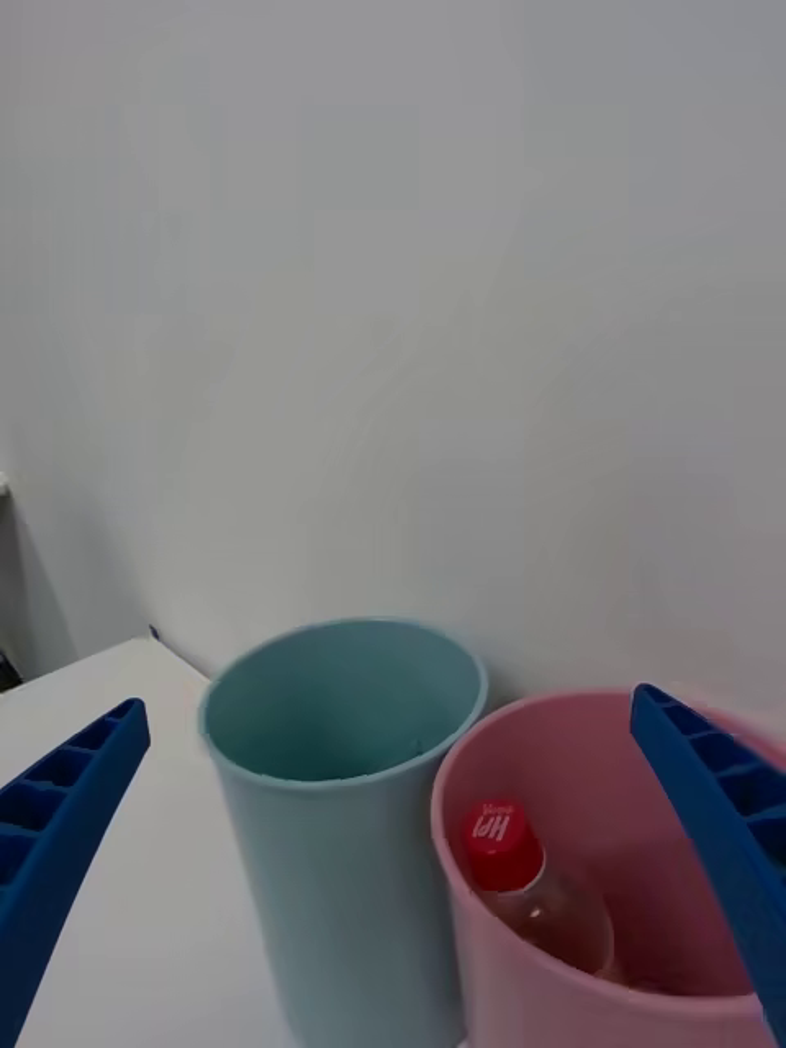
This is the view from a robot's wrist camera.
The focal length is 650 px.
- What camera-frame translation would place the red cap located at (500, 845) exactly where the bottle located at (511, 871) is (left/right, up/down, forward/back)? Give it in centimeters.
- Right: 0.5 centimetres, down: 1.2 centimetres and forward: 0.1 centimetres.
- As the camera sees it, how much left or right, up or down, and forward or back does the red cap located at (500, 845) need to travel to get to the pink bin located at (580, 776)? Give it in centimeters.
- Right: 5.6 centimetres, up: 0.1 centimetres and forward: 7.4 centimetres.
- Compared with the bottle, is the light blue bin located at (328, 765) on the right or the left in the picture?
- Left.
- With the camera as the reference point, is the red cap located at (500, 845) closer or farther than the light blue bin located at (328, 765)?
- Closer.
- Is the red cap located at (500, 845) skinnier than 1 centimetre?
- No.
